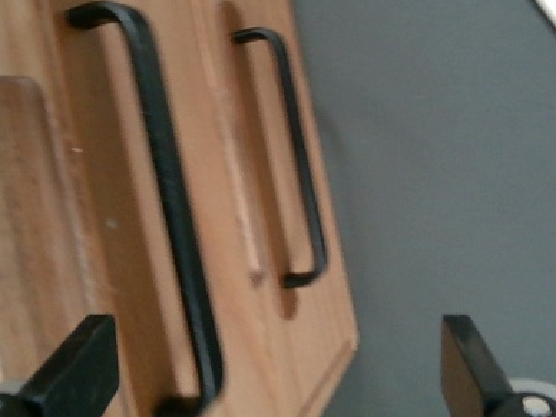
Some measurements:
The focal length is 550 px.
Where do I need to move, side to side and up and down, to be pointing at the black handle at (178, 410) (cm)? Use signs: + is right and up. [-4, -6]
how far ahead of the gripper tips is the black handle at (178, 410) along its axis
Answer in cm. 6
